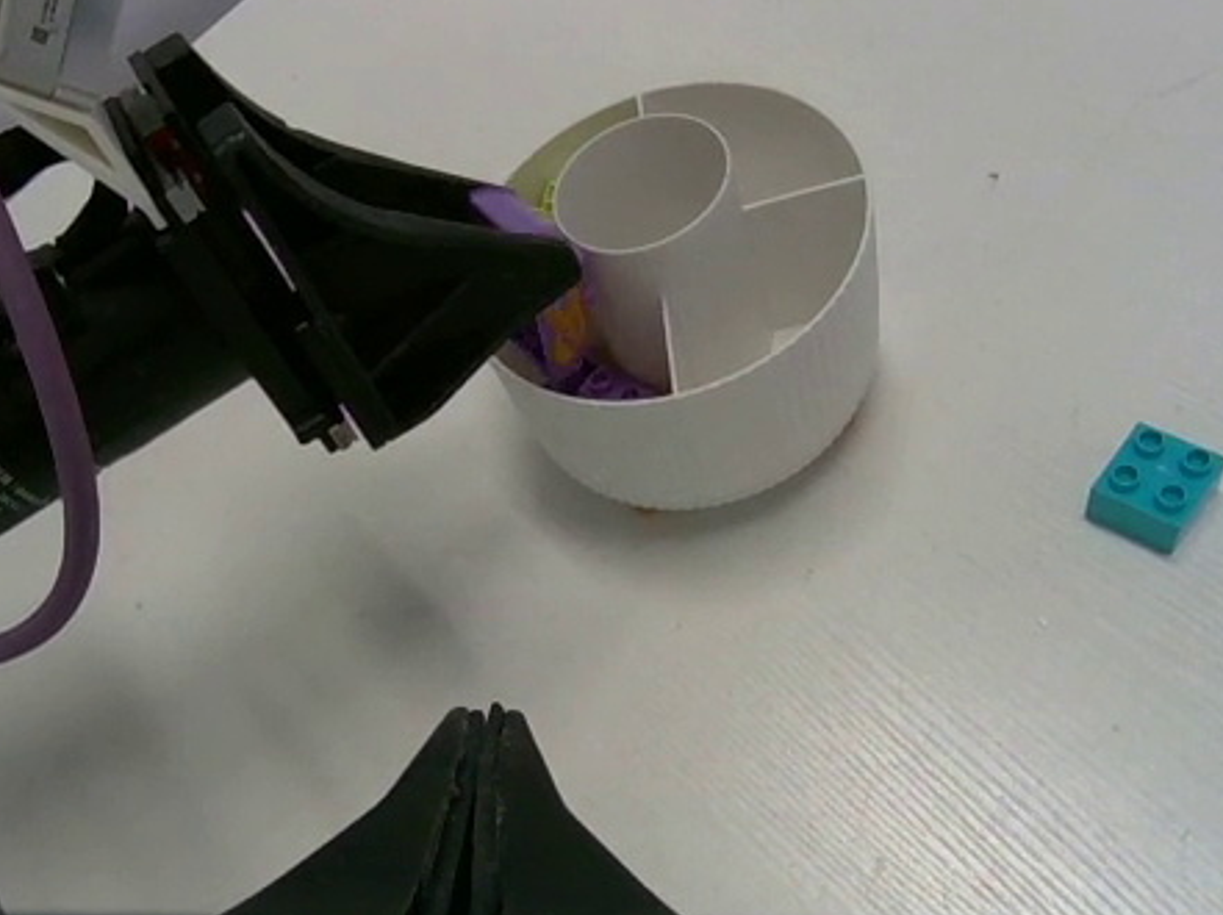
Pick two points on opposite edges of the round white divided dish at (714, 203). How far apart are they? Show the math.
Actual size ≈ 16.2 cm
Edges: (687, 87), (687, 508)
Apparent size = 508 - 87 = 421 px
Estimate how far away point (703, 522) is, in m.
0.439
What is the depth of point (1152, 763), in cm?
34.8
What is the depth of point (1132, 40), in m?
0.471
